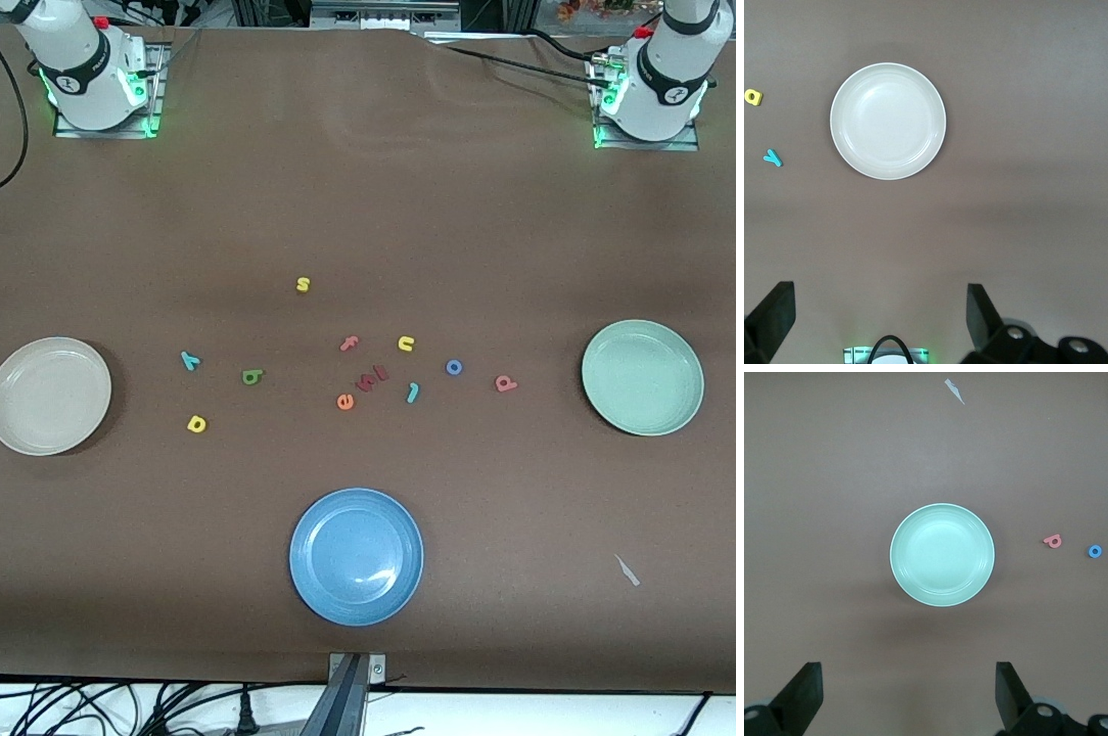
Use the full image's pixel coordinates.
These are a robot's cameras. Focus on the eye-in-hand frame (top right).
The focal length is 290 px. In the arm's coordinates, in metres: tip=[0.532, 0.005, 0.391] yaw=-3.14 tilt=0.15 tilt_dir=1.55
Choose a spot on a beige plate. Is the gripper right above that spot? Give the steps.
Beige plate: at (888, 121)
Spot straight below the gripper: (895, 160)
Gap right in the picture ~ -0.011 m
Gap up in the picture ~ 0.070 m
Picture right, in the arm's axes = (cos(yaw), sin(yaw)) = (cos(-3.14), sin(-3.14)) = (-1.000, -0.002)
Picture up, in the arm's axes = (-sin(yaw), cos(yaw)) = (0.002, -1.000)
Move = gap right * picture right + gap up * picture up = -0.011 * (-1.000, -0.002) + 0.070 * (0.002, -1.000) = (0.011, -0.070) m
Goal = tip + move = (0.532, 0.005) + (0.011, -0.070) = (0.543, -0.065) m
Distance to move = sqrt(0.011**2 + (-0.070)**2) = 0.071 m
Lined up (within 0.02 m)? 0.071 >= 0.02, so no
